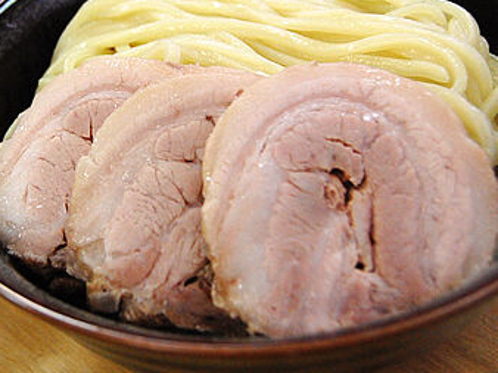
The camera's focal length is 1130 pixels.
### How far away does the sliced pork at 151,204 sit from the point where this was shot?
That's 367 mm.

